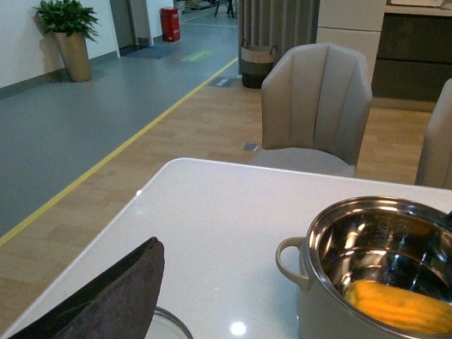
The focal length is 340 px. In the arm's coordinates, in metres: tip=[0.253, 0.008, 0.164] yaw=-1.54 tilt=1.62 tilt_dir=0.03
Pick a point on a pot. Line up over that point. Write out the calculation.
Pot: pixel (394, 242)
Going straight down, the gripper lands: below the image
Gap right in the image ≈ 0.181 m
Gap up in the image ≈ 0.329 m
Image right, in the arm's axes = (cos(yaw), sin(yaw)) = (cos(-1.54), sin(-1.54)) = (0.031, -1.000)
Image up, in the arm's axes = (-sin(yaw), cos(yaw)) = (1.000, 0.031)
Move = gap right × image right + gap up × image up = 0.181 × (0.031, -1.000) + 0.329 × (1.000, 0.031) = (0.335, -0.171) m
New position = tip + move = (0.253, 0.008) + (0.335, -0.171) = (0.588, -0.163) m
Distance to move = √(0.335² + (-0.171)²) = 0.376 m
Lined up to begin with (within 0.02 m)? 0.376 ≥ 0.02, so no
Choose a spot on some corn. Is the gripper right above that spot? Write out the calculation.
Corn: pixel (406, 309)
Going straight down, the gripper lands: below the image
Gap right in the image ≈ 0.141 m
Gap up in the image ≈ 0.180 m
Image right, in the arm's axes = (cos(yaw), sin(yaw)) = (cos(-1.54), sin(-1.54)) = (0.031, -1.000)
Image up, in the arm's axes = (-sin(yaw), cos(yaw)) = (1.000, 0.031)
Move = gap right × image right + gap up × image up = 0.141 × (0.031, -1.000) + 0.180 × (1.000, 0.031) = (0.184, -0.135) m
New position = tip + move = (0.253, 0.008) + (0.184, -0.135) = (0.437, -0.127) m
Distance to move = √(0.184² + (-0.135)²) = 0.228 m
Lined up (within 0.02 m)? 0.228 ≥ 0.02, so no
